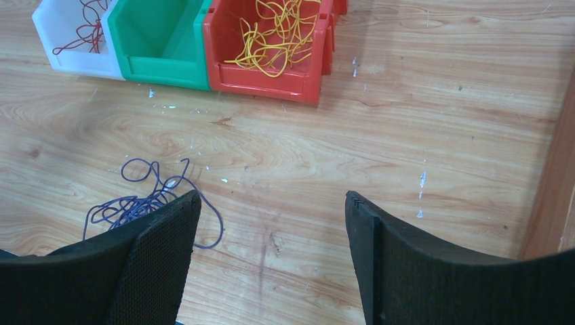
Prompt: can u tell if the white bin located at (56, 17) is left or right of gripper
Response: left

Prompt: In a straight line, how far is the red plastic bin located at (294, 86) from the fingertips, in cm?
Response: approximately 16 centimeters

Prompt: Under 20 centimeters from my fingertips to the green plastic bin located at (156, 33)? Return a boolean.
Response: false

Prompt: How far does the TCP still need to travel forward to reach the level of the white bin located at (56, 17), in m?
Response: approximately 0.30 meters

